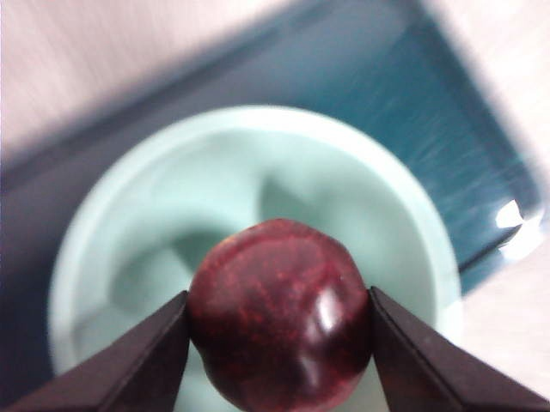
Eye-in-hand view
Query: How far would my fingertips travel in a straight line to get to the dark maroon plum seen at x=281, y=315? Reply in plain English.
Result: The straight-line distance between the gripper tips and the dark maroon plum seen at x=281, y=315 is 2.0 centimetres.
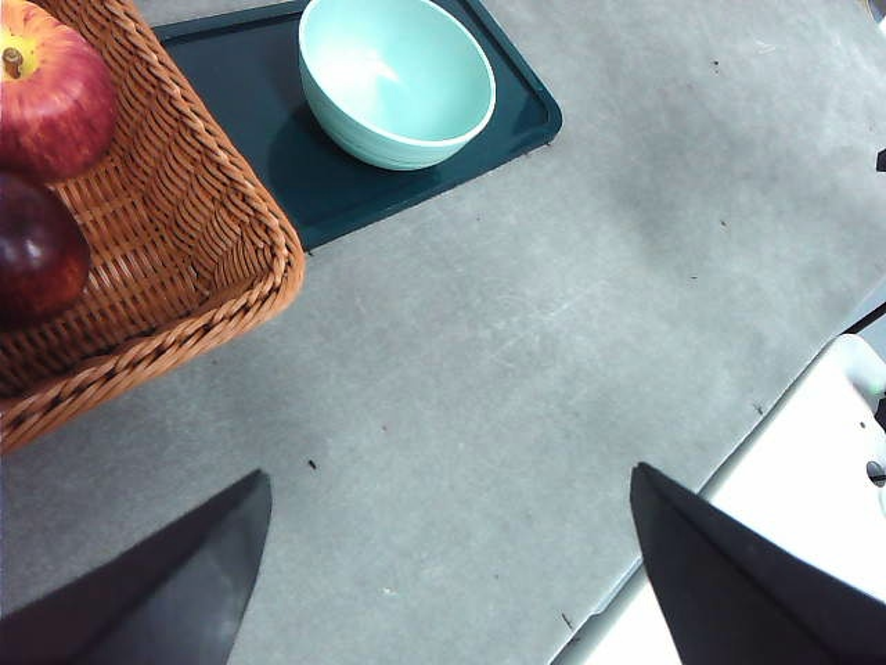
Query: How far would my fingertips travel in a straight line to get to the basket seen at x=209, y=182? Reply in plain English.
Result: The straight-line distance between the gripper tips and the basket seen at x=209, y=182 is 23.6 centimetres.
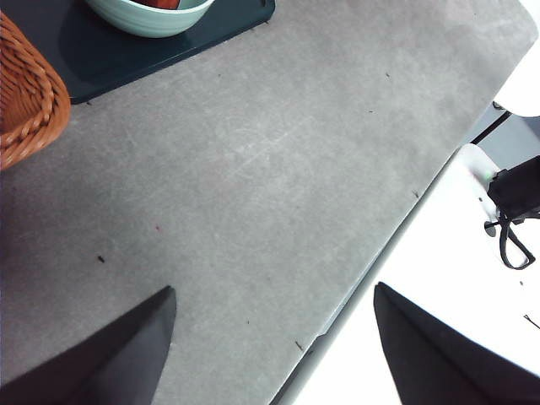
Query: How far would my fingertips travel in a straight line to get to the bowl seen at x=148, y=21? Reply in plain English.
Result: The straight-line distance between the gripper tips and the bowl seen at x=148, y=21 is 25.5 centimetres.
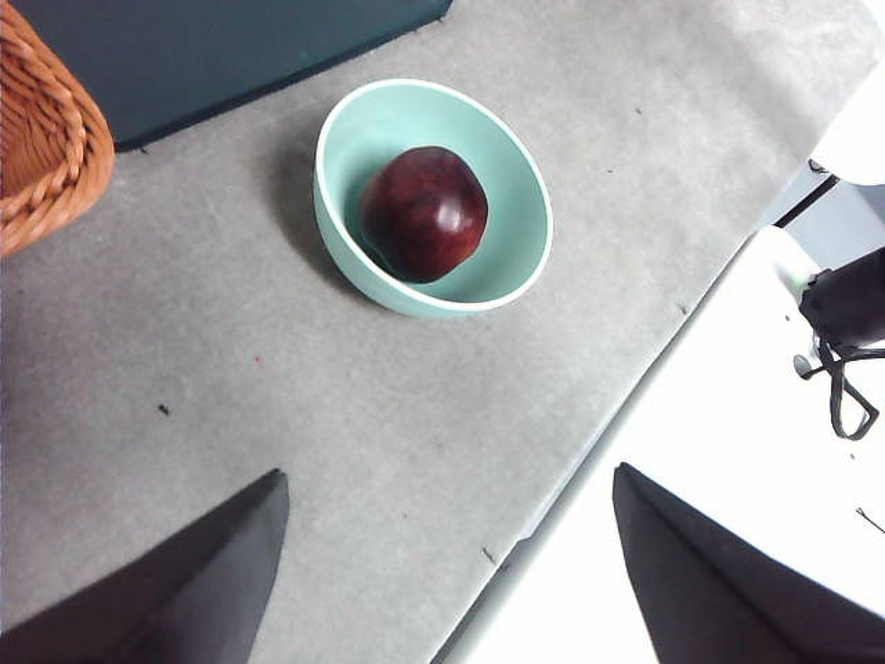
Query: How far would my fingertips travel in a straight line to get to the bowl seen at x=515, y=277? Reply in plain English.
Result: The straight-line distance between the gripper tips and the bowl seen at x=515, y=277 is 19.5 centimetres.
